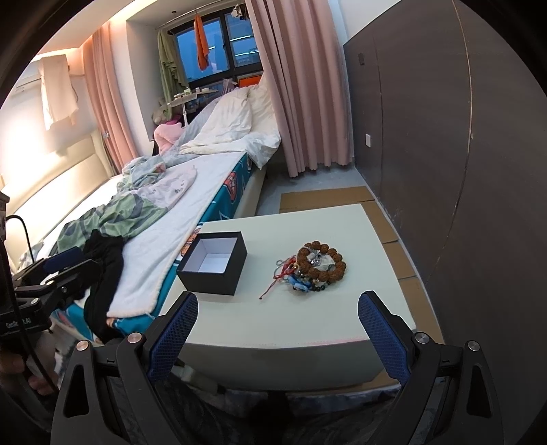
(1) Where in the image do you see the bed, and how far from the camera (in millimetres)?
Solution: (164, 219), 646 mm
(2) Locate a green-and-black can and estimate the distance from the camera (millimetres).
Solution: Green-and-black can not visible
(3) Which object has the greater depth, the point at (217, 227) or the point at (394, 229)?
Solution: point at (394, 229)
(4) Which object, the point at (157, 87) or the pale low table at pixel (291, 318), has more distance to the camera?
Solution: point at (157, 87)
